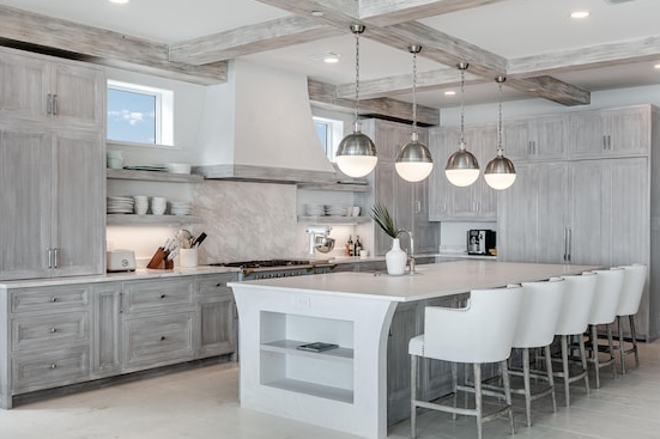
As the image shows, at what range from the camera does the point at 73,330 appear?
206 inches

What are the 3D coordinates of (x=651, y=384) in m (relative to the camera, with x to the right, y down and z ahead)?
(2.47, 1.27, 5.48)

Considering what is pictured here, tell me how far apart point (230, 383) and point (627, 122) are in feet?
16.0

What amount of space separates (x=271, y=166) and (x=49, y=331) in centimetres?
254

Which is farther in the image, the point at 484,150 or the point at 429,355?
the point at 484,150

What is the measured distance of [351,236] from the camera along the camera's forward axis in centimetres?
864

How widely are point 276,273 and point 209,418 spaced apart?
2.13m

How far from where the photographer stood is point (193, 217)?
6.50 metres

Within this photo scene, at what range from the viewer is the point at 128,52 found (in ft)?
18.9

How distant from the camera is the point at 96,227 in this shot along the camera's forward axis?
5.57 meters

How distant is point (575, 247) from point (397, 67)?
9.30ft

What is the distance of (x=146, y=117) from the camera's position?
651cm

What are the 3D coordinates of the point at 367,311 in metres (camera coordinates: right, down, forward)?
(0.22, 0.54, 4.20)

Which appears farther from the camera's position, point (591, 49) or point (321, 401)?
point (591, 49)

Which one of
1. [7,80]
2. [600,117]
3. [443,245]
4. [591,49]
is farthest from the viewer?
[443,245]

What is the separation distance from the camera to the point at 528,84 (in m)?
6.96

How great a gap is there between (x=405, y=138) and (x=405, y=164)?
3618mm

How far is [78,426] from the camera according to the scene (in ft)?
14.7

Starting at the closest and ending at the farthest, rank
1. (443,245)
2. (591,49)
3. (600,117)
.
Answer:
(591,49)
(600,117)
(443,245)

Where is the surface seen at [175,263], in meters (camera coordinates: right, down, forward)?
(-1.39, 0.40, 6.50)

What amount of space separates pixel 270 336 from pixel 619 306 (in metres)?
2.92

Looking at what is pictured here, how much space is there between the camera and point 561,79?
739 cm

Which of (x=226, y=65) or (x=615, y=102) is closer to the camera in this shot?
(x=226, y=65)
